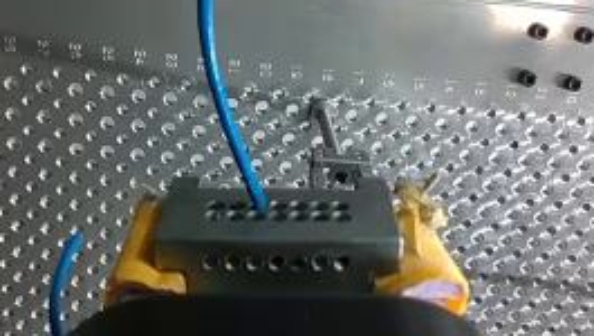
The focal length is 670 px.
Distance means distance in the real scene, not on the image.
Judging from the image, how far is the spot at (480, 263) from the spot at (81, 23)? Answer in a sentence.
That's roughly 34.7cm.
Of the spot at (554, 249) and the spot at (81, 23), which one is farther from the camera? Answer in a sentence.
It would be the spot at (554, 249).
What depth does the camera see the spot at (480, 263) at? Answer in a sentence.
The camera is 53.8cm from the spot at (480, 263).
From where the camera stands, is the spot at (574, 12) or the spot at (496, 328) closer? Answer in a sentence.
The spot at (574, 12) sits closer.
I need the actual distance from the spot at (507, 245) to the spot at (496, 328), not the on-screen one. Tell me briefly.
7.8cm
